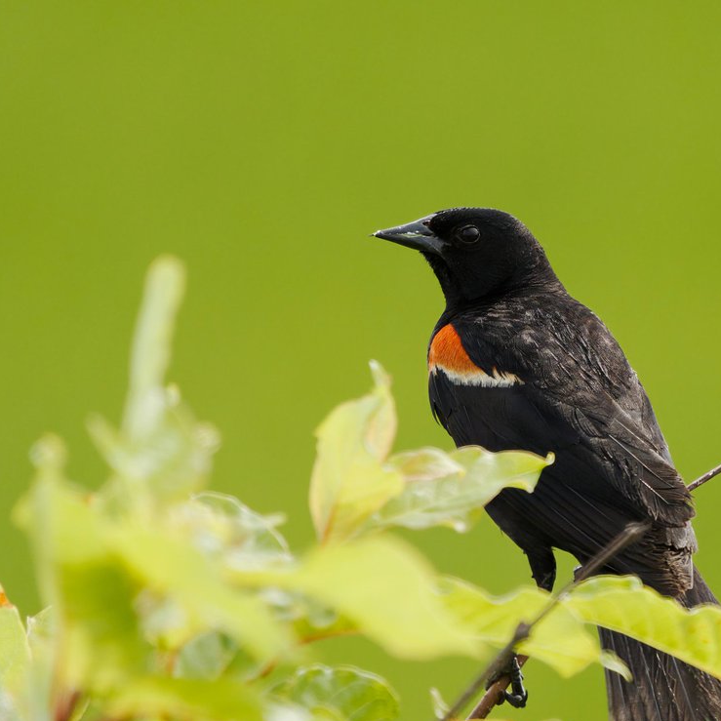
- viewer distance to the green leaf near <154, 410> (metres): 0.505
- distance camera to the branch the bird perches on (metres): 0.568
- camera depth of the surface at <161, 617> (metres): 0.506
- the surface at <191, 580> distance from viewpoint (metres): 0.479
